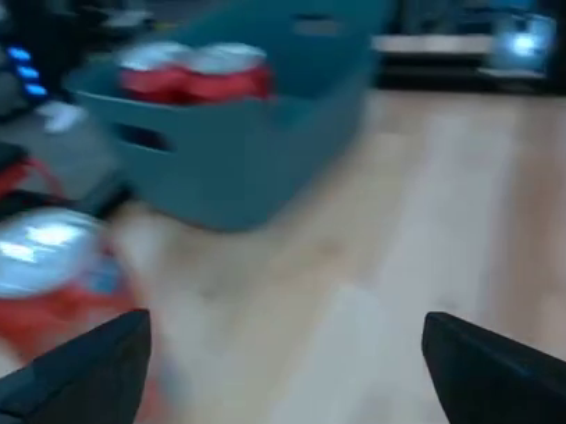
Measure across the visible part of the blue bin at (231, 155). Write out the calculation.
Real size ≈ 25.6 cm
Opposite edges: (122, 169), (372, 51)
Size in the image = √((372 − 122)² + (169 − 51)²) = 276 px
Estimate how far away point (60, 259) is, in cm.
18.4
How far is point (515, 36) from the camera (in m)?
0.531
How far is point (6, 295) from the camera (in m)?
0.175
